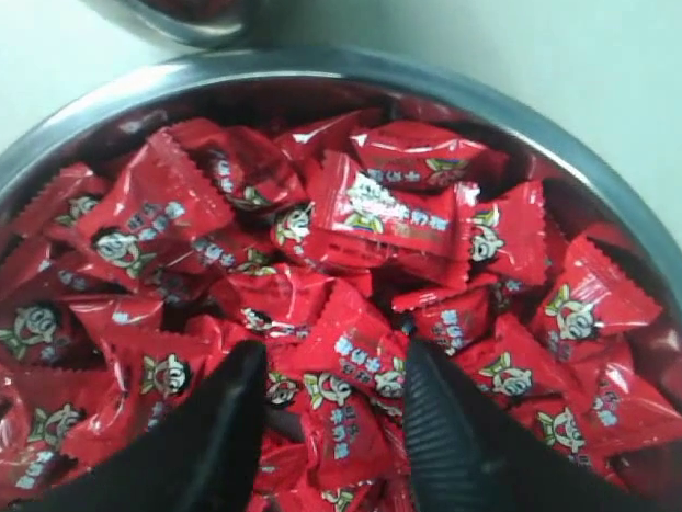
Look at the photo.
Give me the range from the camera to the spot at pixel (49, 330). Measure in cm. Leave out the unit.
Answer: 15.5
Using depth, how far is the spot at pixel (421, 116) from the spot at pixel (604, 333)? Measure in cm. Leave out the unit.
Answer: 7.3
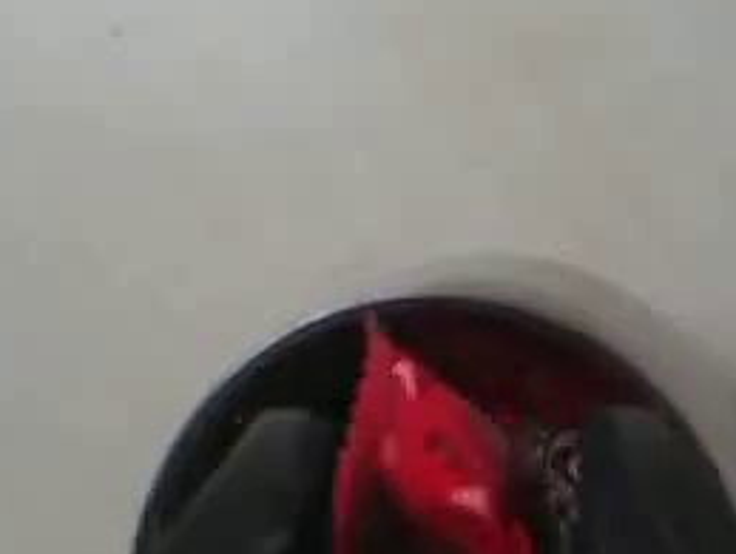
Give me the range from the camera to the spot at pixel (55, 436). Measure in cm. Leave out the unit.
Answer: 24.6
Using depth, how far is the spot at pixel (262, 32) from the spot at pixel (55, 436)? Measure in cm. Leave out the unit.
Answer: 7.7
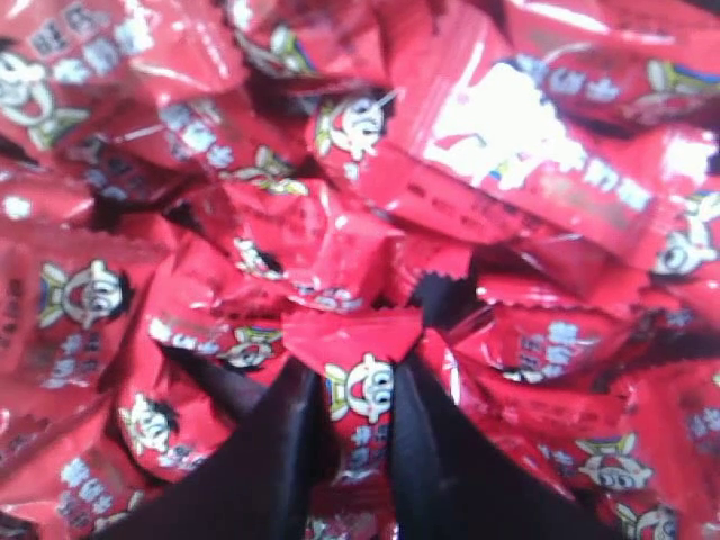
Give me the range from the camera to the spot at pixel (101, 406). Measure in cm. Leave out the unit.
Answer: 11.5
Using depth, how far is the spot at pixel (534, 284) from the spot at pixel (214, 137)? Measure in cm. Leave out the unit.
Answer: 5.8
